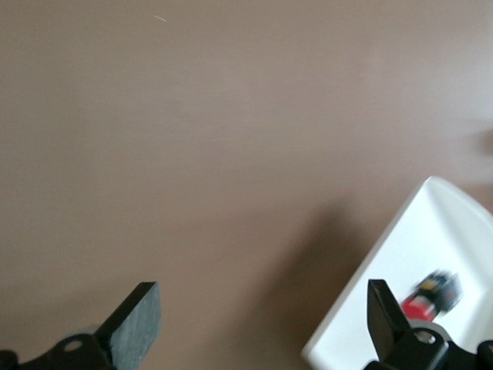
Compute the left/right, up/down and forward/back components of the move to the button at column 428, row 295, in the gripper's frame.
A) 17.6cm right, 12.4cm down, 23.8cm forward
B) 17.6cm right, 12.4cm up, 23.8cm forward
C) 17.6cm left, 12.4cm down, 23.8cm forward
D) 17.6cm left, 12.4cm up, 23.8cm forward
A
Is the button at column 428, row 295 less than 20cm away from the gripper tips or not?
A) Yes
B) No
B
